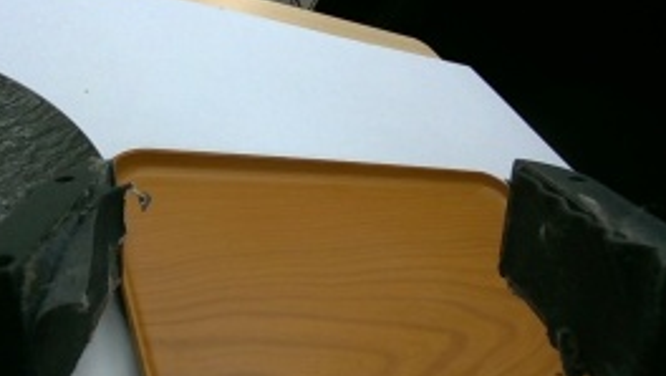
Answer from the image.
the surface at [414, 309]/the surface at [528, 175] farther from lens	The surface at [414, 309].
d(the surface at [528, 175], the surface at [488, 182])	18 in.
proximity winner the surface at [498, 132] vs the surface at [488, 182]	The surface at [488, 182].
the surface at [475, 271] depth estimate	17 in.
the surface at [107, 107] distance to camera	13 in.
